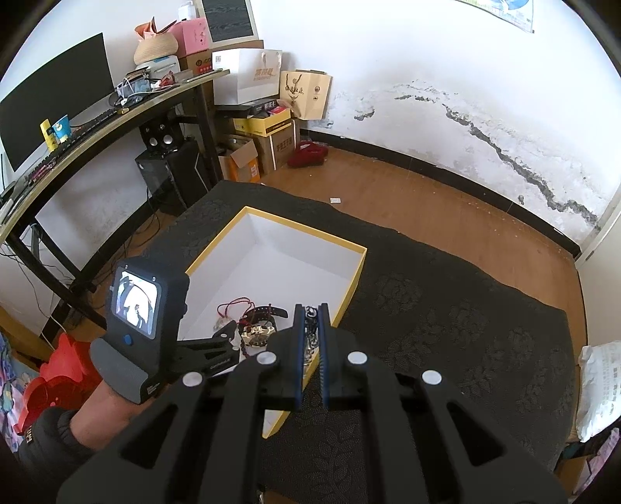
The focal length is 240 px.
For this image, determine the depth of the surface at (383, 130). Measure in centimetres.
136.8 centimetres, roughly.
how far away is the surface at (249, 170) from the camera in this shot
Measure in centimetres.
About 128.9 centimetres.
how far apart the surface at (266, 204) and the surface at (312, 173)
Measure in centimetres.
It comes to 94.3 centimetres.
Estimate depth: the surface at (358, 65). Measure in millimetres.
It's roughly 1105 millimetres from the lens.
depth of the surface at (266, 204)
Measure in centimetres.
Somewhere near 60.4 centimetres.
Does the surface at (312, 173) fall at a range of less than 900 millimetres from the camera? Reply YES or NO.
NO
